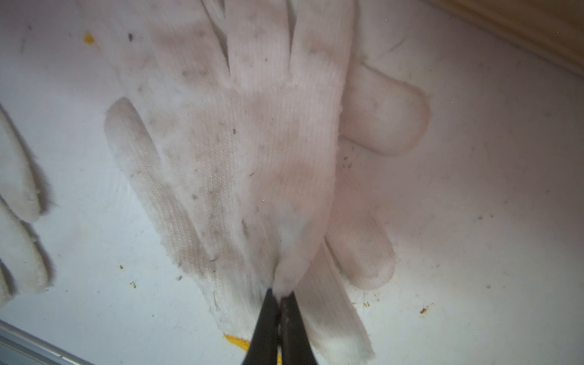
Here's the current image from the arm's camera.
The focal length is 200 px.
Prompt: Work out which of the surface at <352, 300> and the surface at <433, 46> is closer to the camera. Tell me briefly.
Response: The surface at <433, 46>, I think.

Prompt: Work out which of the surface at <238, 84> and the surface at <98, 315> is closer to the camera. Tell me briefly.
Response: The surface at <238, 84>, I think.

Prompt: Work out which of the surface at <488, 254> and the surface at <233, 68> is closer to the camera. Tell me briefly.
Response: The surface at <233, 68>, I think.

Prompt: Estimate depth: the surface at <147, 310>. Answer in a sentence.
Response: Its depth is about 6.2 in.

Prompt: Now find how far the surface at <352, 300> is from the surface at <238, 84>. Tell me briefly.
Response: About 5.7 in apart.

